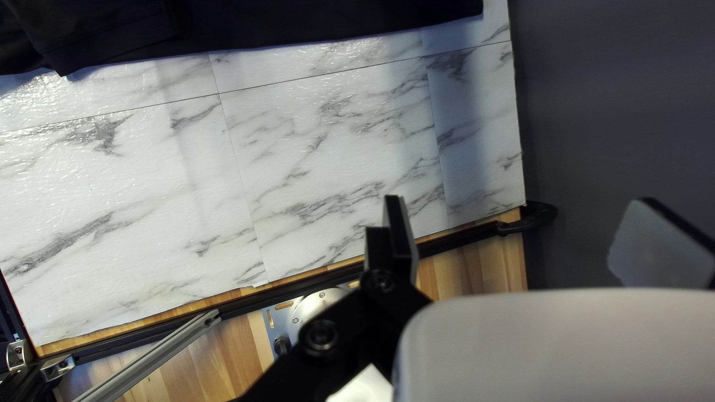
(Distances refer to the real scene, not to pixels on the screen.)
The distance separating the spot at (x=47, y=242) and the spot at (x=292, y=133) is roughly 33.9 centimetres.
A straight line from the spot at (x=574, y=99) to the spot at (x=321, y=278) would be 46.9 centimetres long.
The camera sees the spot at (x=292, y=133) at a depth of 55.6 centimetres.
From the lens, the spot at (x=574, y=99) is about 59.1 centimetres away.
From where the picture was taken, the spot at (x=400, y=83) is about 58.8 centimetres away.
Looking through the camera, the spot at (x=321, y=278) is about 60.4 centimetres away.
